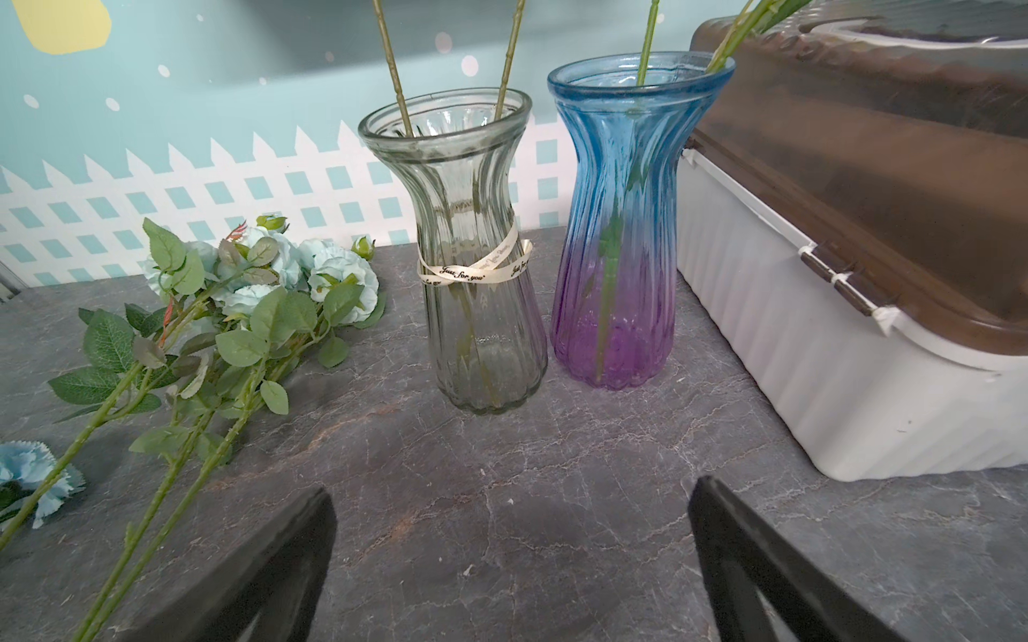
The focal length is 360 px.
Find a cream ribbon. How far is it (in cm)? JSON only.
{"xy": [480, 273], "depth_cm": 23.2}
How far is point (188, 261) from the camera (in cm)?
35.0
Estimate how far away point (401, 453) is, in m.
0.30
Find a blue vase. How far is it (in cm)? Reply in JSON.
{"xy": [629, 125], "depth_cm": 19.2}
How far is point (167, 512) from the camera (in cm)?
28.1
